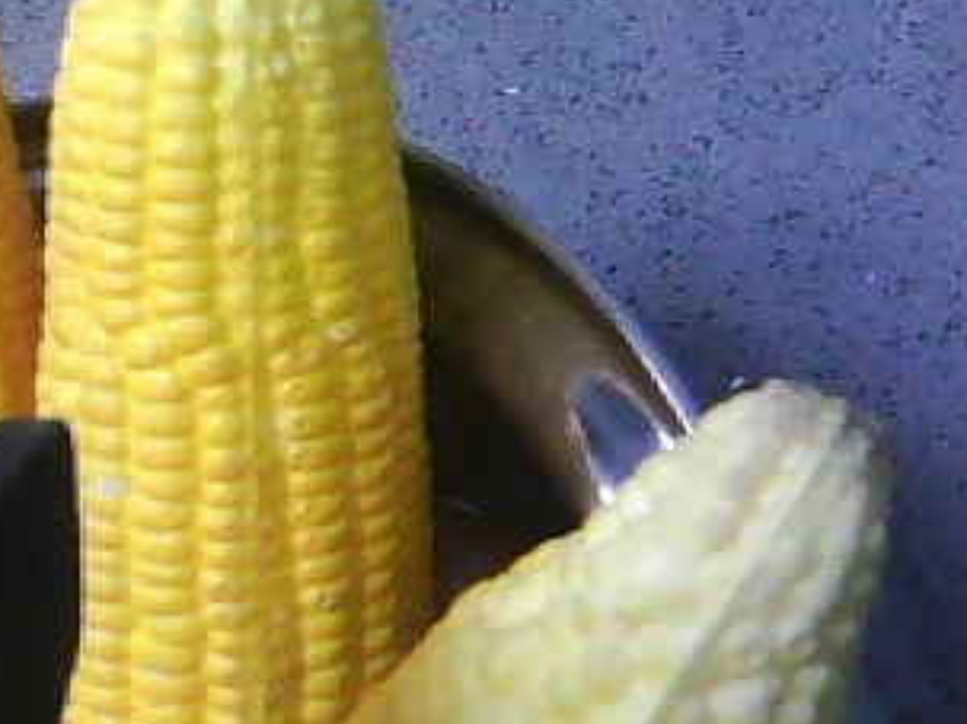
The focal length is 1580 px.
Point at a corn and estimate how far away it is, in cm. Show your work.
Position in the image: (228, 346)
Edge pixels: (44, 331), (415, 325)
Span in pixels = sqrt((415 - 44)**2 + (331 - 325)**2) = 371 px
Actual span ~ 4.4 cm
Distance = focal length * actual span / span in pixels = 1580 * 4.4 / 371 = 18.7 cm
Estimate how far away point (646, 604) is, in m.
0.12
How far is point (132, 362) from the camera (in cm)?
18.2
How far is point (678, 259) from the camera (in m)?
0.36
